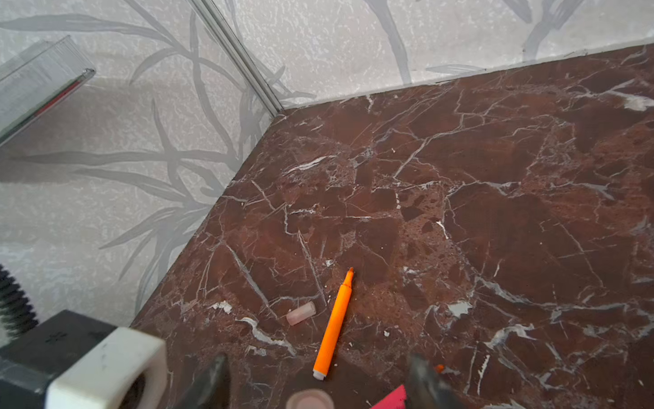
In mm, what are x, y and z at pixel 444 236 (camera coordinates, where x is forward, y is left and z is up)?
(365, -137, -35)

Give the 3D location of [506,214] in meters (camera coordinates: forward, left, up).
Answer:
(0.346, -0.198, -0.010)

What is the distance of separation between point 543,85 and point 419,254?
287 millimetres

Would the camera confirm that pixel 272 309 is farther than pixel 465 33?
No

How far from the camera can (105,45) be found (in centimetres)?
55.4

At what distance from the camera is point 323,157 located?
584mm

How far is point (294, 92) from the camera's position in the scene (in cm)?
79.0

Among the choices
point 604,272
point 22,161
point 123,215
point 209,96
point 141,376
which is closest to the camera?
point 141,376

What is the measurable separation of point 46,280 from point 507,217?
2.395 ft

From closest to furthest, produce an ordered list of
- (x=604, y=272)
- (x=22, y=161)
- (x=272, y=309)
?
(x=604, y=272)
(x=272, y=309)
(x=22, y=161)

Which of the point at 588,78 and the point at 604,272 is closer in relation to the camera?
the point at 604,272

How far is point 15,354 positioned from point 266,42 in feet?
2.407

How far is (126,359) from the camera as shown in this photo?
0.105 meters

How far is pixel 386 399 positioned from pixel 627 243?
249 millimetres

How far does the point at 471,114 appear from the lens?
1.511 ft

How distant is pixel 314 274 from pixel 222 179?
450 millimetres

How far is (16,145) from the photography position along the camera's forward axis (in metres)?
0.477

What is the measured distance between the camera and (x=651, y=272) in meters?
0.261

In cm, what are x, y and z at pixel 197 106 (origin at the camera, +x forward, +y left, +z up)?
(70.3, 31.0, 21.8)

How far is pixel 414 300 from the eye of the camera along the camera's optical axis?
0.339 meters

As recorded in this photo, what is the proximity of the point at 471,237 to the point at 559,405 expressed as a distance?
0.499ft

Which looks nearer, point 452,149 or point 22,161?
point 452,149

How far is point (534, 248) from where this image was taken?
31.2 centimetres
